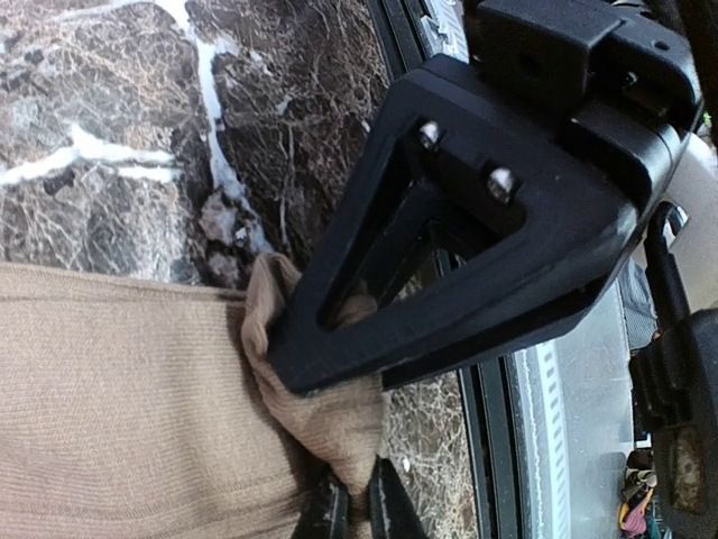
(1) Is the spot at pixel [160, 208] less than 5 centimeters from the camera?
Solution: nope
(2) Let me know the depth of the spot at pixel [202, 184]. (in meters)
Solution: The depth is 0.10 meters.
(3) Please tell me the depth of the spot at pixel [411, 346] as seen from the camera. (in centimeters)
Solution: I'd say 7 centimeters.
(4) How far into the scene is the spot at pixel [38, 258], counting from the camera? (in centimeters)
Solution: I'd estimate 7 centimeters.
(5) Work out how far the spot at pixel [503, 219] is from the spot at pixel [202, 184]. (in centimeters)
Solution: Approximately 8 centimeters.
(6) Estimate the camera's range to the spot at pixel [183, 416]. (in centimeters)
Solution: Close to 8 centimeters.
